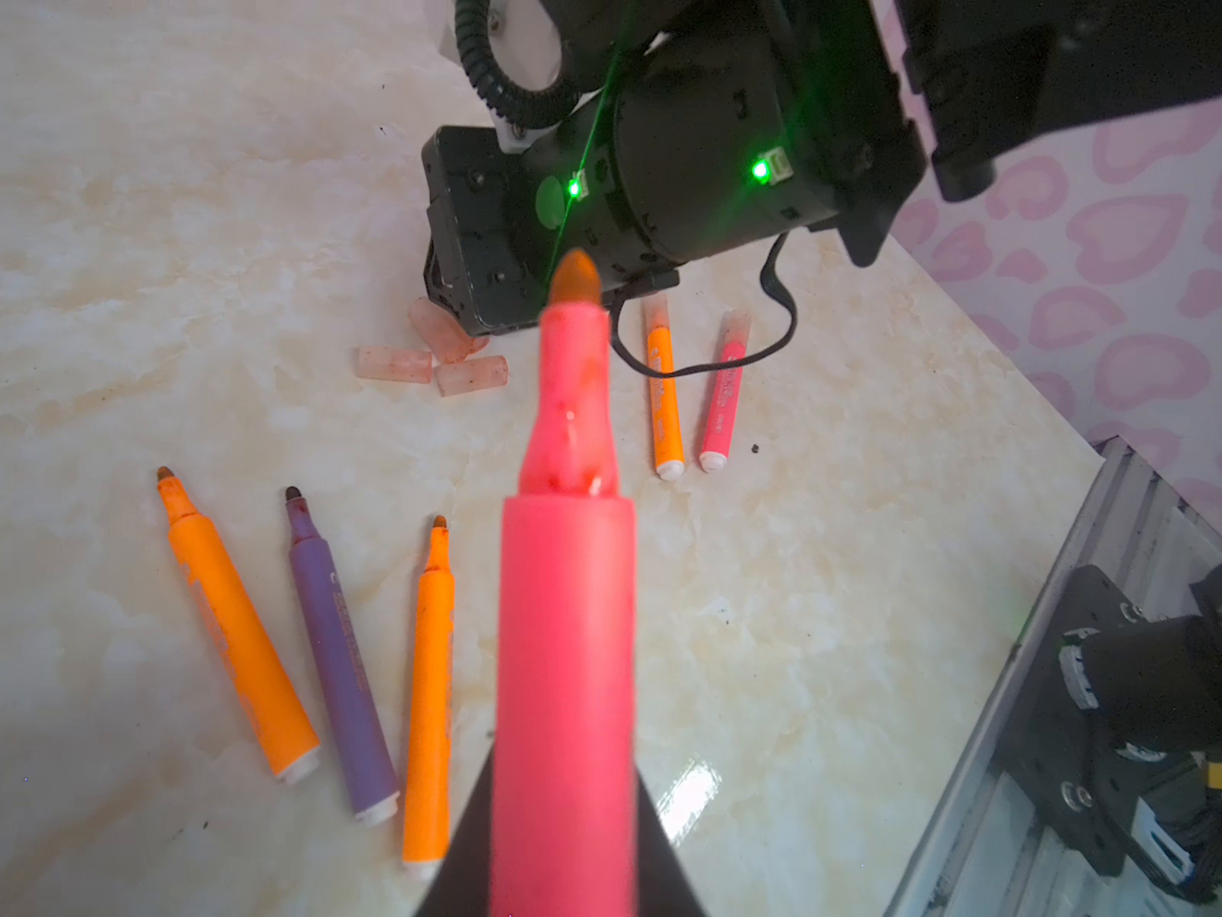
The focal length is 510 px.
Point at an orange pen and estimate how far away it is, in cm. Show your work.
Position in the image: (250, 660)
Edge pixels: (163, 467), (304, 775)
Span in the image = √((304 − 163)² + (775 − 467)²) = 339 px
True span ≈ 12.2 cm
Distance = focal length × true span / span in the image = 510 × 12.2 / 339 = 18.4 cm
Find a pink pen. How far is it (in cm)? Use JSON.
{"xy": [719, 425], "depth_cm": 30.9}
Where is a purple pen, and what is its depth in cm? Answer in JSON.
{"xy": [373, 785], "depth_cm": 17.5}
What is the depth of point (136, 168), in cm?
27.1
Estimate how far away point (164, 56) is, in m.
0.315
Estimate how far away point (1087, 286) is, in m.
0.485
